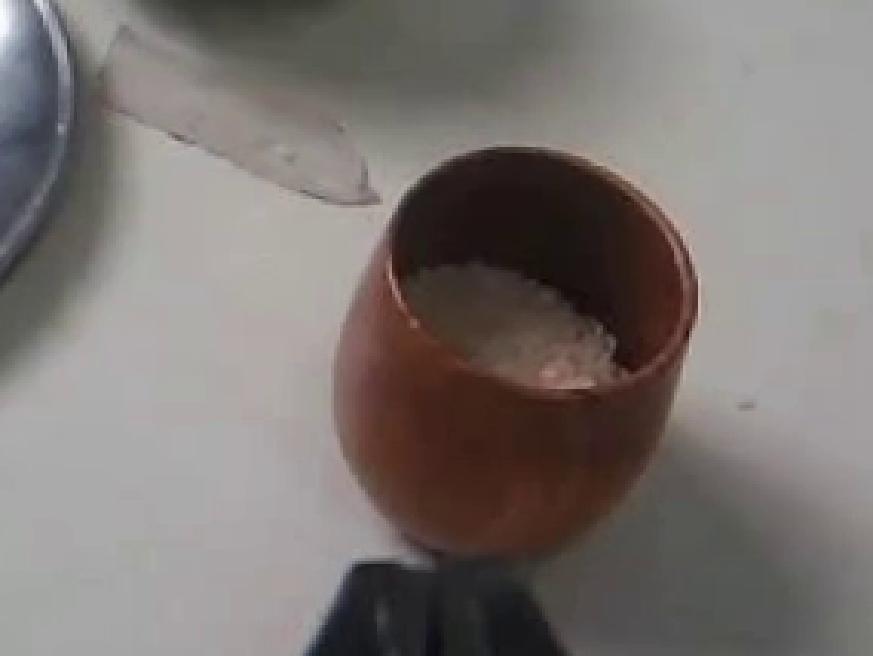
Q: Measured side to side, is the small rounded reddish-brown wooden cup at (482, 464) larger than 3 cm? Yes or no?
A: Yes
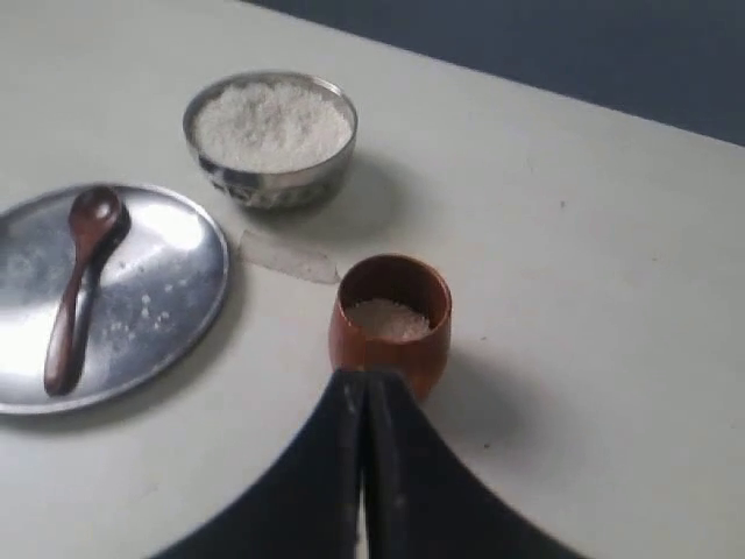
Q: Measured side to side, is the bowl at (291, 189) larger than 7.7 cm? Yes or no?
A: Yes
